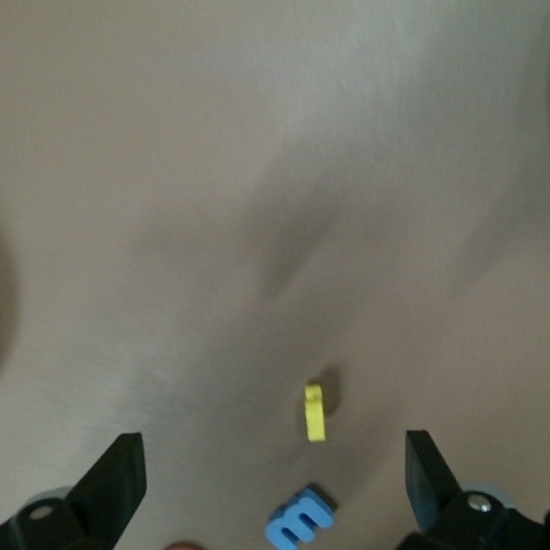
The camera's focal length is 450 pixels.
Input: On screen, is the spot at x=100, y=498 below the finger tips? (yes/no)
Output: yes
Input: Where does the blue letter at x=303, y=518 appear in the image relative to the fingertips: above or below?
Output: below
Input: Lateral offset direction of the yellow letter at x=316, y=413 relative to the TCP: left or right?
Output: right
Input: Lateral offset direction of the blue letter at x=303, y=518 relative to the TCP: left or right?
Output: right
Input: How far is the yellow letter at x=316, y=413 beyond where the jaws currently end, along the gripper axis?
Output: 0.053 metres
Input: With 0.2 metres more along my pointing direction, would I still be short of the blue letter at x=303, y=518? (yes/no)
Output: no
